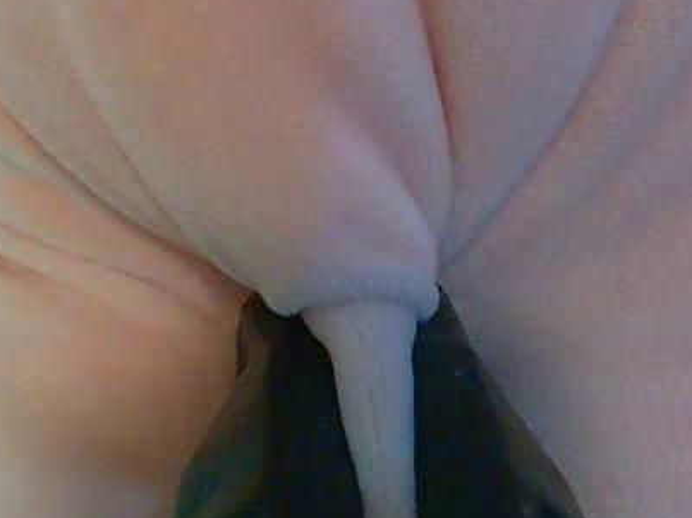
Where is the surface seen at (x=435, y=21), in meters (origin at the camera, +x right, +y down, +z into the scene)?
(0.008, -0.023, 0.066)

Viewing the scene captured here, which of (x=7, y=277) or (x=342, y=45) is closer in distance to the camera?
(x=342, y=45)

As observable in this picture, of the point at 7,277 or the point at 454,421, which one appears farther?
the point at 7,277

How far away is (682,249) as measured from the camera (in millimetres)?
92

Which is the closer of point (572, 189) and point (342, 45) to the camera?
point (342, 45)

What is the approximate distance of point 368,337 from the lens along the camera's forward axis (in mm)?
68

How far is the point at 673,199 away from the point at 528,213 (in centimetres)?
1.9

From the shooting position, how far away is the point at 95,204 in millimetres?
82

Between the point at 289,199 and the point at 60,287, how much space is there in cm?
4.1

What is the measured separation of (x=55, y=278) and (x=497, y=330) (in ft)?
0.196

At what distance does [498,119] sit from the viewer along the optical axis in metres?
0.074

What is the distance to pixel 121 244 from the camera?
0.085 metres

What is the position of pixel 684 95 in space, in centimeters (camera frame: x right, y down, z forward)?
(3.9, -1.9, 8.2)

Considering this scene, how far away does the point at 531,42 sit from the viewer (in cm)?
6.9

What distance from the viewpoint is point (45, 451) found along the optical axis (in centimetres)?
8.4

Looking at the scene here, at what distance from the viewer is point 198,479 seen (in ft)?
0.211

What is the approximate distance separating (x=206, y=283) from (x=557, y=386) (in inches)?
1.88

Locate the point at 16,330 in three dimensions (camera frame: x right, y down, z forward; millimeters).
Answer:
(-43, 9, 88)

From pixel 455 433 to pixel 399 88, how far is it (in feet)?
0.107

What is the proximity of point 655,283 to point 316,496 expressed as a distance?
0.187 ft

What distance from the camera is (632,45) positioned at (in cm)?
7.5
